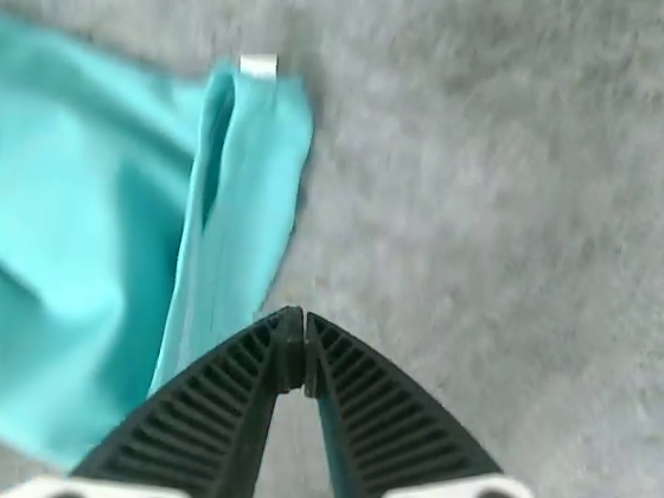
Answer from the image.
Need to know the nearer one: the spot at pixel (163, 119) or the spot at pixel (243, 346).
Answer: spot at pixel (243, 346)
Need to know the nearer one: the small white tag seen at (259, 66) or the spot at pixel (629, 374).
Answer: small white tag seen at (259, 66)
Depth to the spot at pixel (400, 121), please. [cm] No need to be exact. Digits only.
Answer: 21
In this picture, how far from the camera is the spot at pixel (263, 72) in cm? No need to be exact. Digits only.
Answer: 20
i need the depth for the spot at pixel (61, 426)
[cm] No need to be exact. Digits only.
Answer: 19
